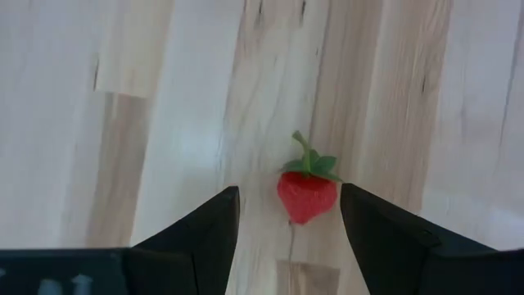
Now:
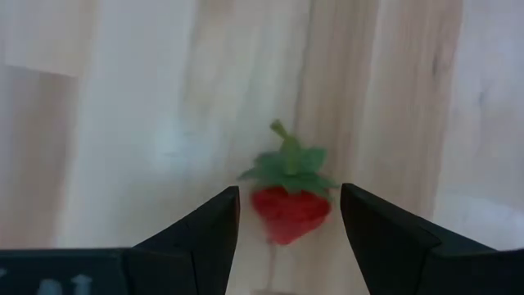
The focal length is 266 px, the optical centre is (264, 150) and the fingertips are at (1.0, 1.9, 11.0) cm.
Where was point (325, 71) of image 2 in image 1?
[334, 92]
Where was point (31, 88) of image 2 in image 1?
[117, 108]
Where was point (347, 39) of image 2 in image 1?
[352, 67]
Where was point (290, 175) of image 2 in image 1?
[307, 172]
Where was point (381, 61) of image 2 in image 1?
[379, 84]
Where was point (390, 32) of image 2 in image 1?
[386, 60]
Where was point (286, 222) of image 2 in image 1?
[303, 206]
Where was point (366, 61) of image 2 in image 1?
[367, 84]
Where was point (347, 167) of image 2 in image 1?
[351, 167]
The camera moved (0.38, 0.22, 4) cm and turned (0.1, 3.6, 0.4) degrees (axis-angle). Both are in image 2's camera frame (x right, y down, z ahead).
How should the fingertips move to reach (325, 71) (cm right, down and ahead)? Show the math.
Same point in image 1: (334, 92)
Lens distortion: small
Without the rotation = (334, 92) rotated by (-0.1, -3.6, -0.4) degrees = (316, 93)
Parallax in y = 93 - 71 = 22 px
Pixels from centre = 93 - 150 = -57 px
Depth = (focal length * move down - pixels from centre * move ahead) / parallax = (266 * 0.22 - (-57) * 4) / 22 = (58.52 - (-228)) / 22 = 286.52 / 22 = 13.0 cm
Right of the camera = (x - centre x) * depth / focal length = (325 - 264) * 13.0 / 266 = 3.0 cm
Down from the camera = (y - centre y) * depth / focal length = (71 - 150) * 13.0 / 266 = -3.9 cm
Offset = (right, down, depth) - fingertips = (3.0, -3.9, 13.0) - (1.0, 1.9, 11.0) = (2.0, -5.8, 2.0) cm
Between the fingers? no
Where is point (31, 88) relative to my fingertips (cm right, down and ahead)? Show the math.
Same point in image 1: (117, 108)
Lens distortion: small
Without the rotation = (117, 108) rotated by (-0.1, -3.6, -0.4) degrees = (94, 108)
Parallax in x = 94 - 31 = 63 px
Pixels from centre = 94 - 264 = -170 px
Depth = (focal length * move right - pixels from centre * move ahead) / parallax = (266 * 0.38 - (-170) * 4) / 63 = (101.08 - (-680)) / 63 = 781.08 / 63 = 12.4 cm
Right of the camera = (x - centre x) * depth / focal length = (31 - 264) * 12.4 / 266 = -10.9 cm
Down from the camera = (y - centre y) * depth / focal length = (88 - 150) * 12.4 / 266 = -2.9 cm
Offset = (right, down, depth) - fingertips = (-10.9, -2.9, 12.4) - (1.0, 1.9, 11.0) = (-11.9, -4.8, 1.4) cm
Between the fingers? no
